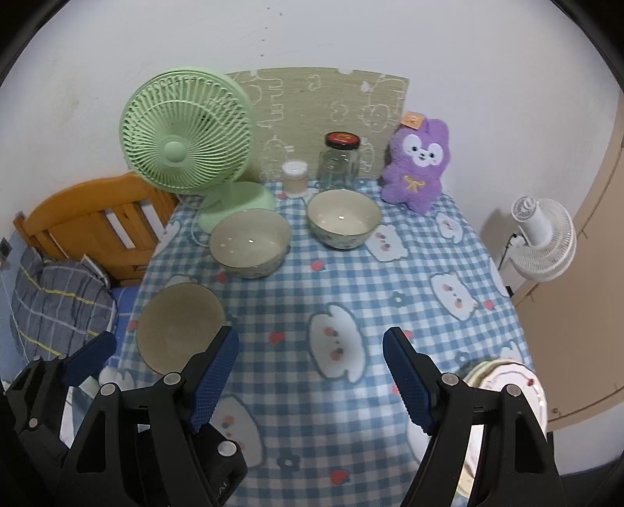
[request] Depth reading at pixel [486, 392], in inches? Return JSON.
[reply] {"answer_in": 2.5}
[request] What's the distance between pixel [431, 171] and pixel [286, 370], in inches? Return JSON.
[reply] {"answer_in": 18.3}
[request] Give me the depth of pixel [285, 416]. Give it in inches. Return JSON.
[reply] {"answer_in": 10.1}
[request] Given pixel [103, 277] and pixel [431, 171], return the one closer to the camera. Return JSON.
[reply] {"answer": "pixel [431, 171]"}
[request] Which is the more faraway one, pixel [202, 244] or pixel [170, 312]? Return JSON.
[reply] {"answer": "pixel [202, 244]"}
